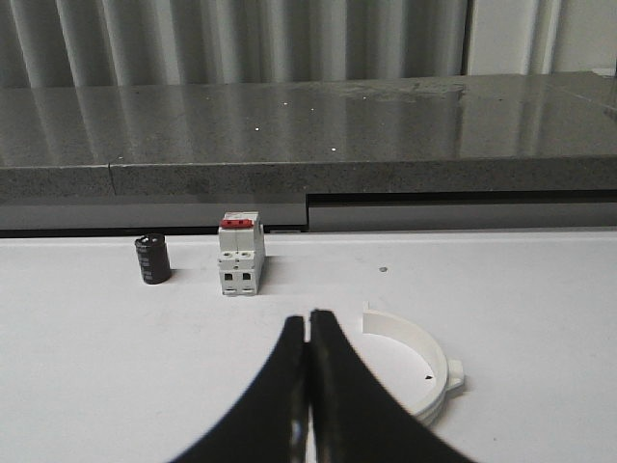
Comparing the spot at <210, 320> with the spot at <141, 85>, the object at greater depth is the spot at <141, 85>.
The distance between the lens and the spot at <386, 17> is 1.036 m.
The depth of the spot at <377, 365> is 0.382 m.
